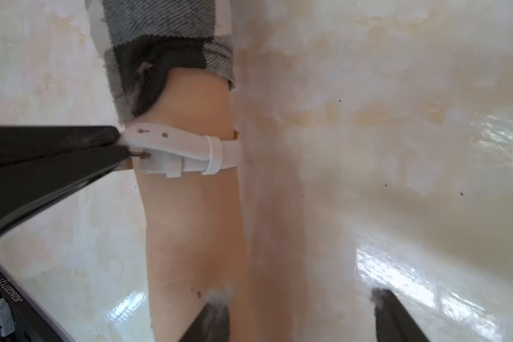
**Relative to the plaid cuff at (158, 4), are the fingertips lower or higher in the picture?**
lower

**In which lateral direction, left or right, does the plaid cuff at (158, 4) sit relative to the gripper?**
left

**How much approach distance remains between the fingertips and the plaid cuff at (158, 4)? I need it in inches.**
2.5

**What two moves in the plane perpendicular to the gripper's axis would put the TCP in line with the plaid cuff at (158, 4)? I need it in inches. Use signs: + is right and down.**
-2.2, -3.3

